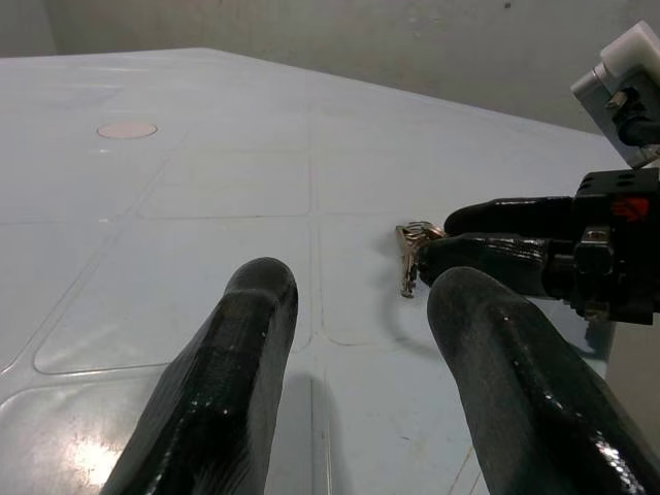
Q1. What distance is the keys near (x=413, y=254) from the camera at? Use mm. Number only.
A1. 211

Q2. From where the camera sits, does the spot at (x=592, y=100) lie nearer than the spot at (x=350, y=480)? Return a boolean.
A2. False

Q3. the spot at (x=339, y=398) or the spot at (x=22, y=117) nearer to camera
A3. spot at (x=339, y=398)

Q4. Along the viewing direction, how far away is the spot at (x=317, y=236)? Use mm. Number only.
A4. 231

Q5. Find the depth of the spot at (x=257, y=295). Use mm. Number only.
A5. 77

